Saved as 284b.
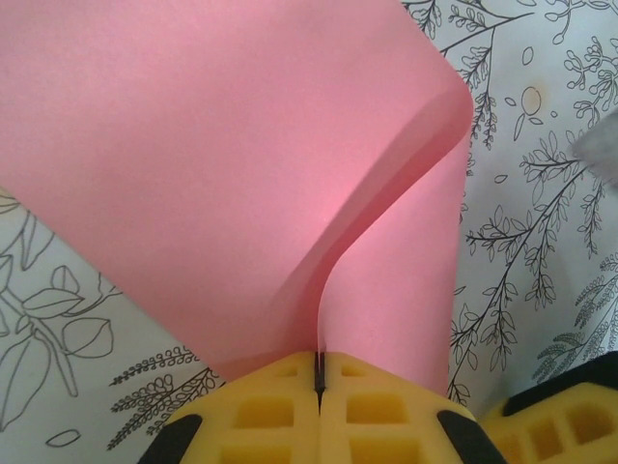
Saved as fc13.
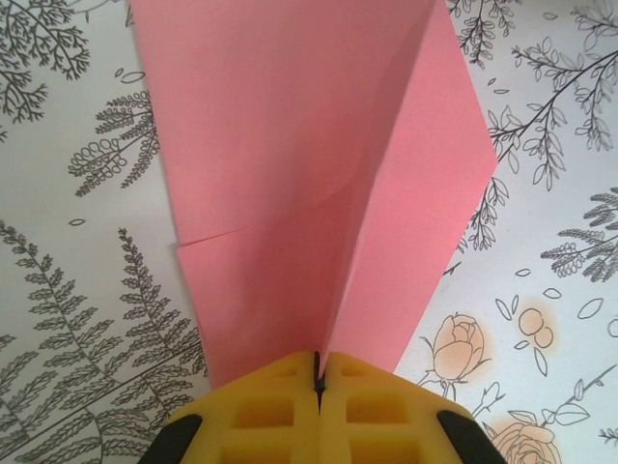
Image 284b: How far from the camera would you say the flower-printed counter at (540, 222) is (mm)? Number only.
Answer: 126
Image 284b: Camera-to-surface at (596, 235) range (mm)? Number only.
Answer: 139
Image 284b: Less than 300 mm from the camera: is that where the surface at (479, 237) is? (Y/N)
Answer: Y
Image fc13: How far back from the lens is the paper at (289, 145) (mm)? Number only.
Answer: 103
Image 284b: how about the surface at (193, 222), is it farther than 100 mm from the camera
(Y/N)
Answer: N
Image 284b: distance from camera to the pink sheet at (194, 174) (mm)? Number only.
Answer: 80
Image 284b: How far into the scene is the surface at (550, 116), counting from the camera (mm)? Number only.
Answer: 124
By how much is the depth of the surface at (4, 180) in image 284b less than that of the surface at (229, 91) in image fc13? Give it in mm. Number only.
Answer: 34
